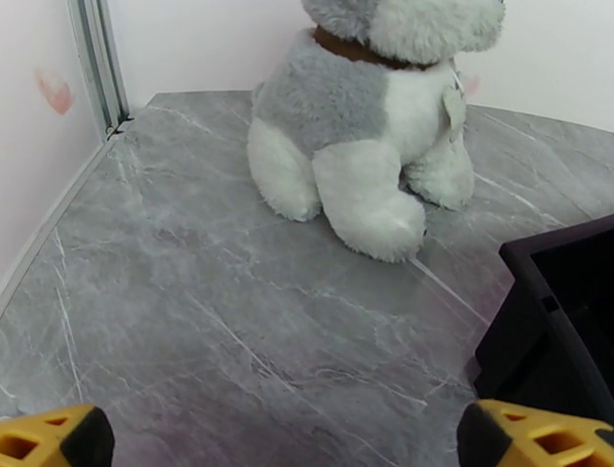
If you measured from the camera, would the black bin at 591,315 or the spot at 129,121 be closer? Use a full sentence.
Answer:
Of the black bin at 591,315 and the spot at 129,121, nearest the camera position is the black bin at 591,315.
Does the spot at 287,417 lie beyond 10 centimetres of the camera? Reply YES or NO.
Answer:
YES
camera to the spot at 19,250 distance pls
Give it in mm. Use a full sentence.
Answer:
The spot at 19,250 is at a depth of 314 millimetres.
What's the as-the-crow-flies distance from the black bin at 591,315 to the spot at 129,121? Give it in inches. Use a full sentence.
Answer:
The segment joining the black bin at 591,315 and the spot at 129,121 has a length of 19.4 inches.
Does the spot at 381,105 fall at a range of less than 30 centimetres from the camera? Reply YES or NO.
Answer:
YES
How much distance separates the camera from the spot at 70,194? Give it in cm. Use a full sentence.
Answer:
In this image, the depth of the spot at 70,194 is roughly 31.0 centimetres.
